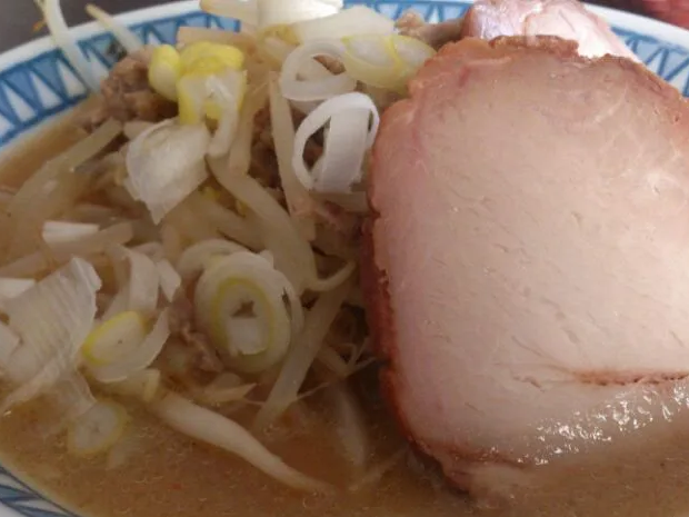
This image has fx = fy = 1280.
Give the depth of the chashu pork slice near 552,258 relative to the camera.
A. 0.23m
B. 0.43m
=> A. 0.23m
